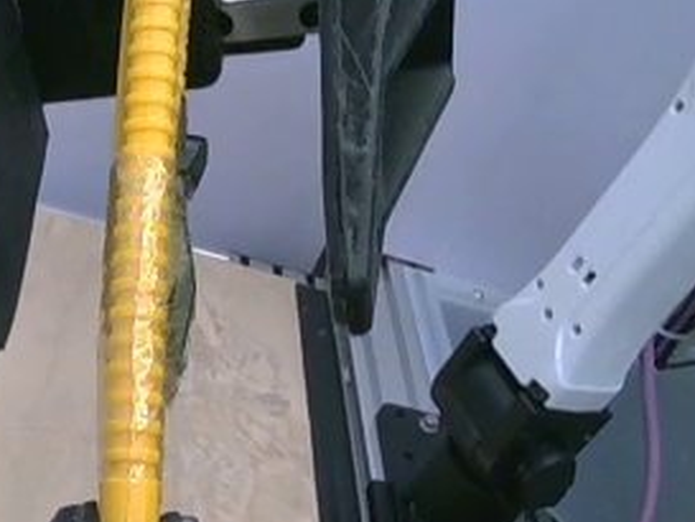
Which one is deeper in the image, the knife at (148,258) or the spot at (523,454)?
the spot at (523,454)
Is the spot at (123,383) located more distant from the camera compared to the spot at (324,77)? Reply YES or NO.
NO
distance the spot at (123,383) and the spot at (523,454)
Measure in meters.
around 0.454 metres
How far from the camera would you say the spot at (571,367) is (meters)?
around 0.530 metres
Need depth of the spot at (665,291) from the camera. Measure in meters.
around 0.514 metres
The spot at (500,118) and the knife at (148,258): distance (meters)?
around 0.712 metres
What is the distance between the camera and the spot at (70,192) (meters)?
around 0.802 metres
